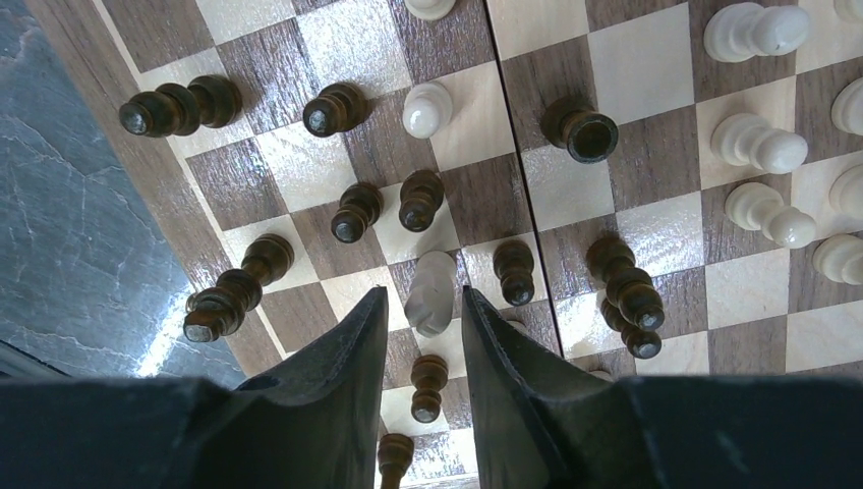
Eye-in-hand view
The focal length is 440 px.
A grasp on the dark pawn seen at <163, 112> requires a jaw opening of about 1.4 cm.
Ranking the dark pawn seen at <163, 112> and the board by depth, the farther comes out as the board.
As the crow flies, the board seen at <249, 178> to the dark pawn seen at <163, 112> is 4.7 cm.
